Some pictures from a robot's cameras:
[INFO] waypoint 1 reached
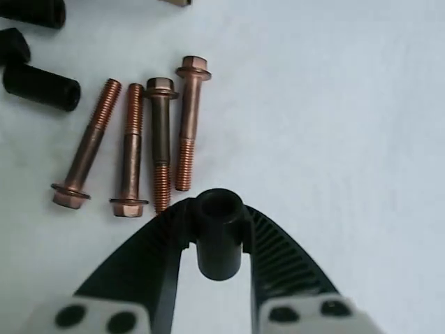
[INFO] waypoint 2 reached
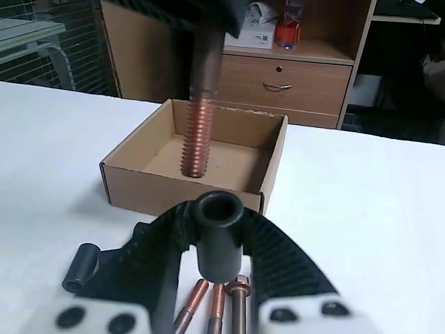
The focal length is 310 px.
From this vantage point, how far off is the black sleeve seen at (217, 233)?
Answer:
approximately 119 millimetres
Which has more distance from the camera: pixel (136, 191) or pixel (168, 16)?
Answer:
pixel (136, 191)
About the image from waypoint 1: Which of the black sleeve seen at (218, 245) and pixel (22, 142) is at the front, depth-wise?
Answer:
the black sleeve seen at (218, 245)
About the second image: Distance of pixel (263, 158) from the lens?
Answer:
approximately 386 millimetres
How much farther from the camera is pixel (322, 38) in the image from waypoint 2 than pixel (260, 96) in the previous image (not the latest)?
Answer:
1157 millimetres
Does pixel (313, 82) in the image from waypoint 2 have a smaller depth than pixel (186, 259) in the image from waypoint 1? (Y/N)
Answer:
N
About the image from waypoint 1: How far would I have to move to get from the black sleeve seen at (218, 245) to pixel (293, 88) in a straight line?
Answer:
approximately 114 millimetres
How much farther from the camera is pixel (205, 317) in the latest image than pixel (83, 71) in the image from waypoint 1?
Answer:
38 millimetres
